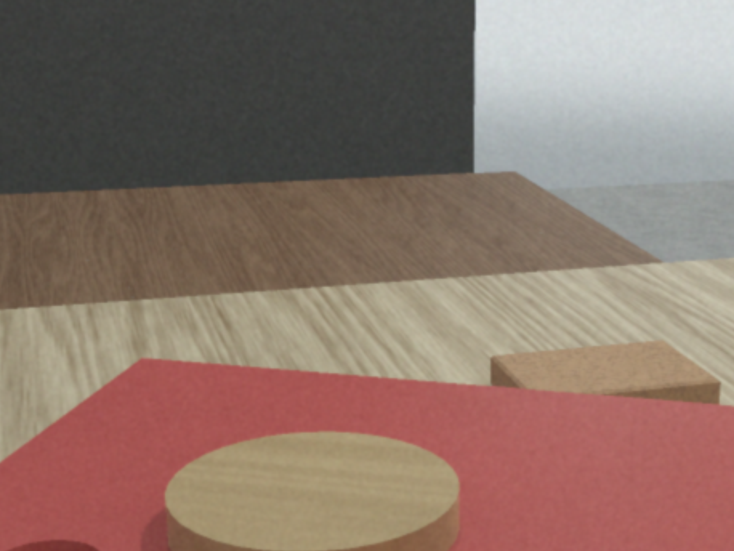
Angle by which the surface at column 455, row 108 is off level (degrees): 90 degrees
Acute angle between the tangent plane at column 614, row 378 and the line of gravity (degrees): 90 degrees
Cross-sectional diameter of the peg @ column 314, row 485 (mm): 55 mm
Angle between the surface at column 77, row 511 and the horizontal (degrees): 0 degrees
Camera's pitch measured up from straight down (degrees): 75 degrees
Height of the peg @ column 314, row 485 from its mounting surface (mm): 8 mm
